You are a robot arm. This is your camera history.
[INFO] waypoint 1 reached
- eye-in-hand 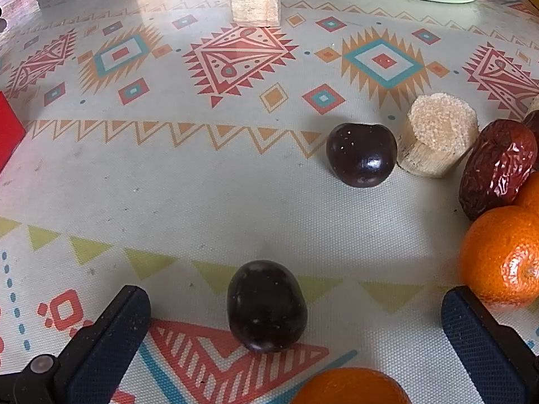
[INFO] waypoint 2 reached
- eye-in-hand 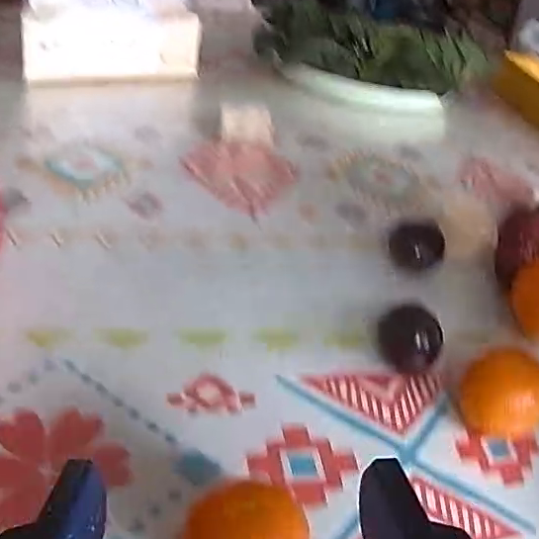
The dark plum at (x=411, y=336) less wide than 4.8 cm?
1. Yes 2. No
1

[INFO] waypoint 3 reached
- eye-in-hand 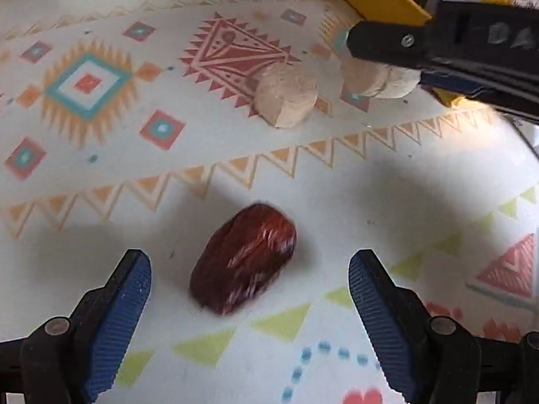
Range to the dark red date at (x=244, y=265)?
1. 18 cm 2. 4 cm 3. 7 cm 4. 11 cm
4

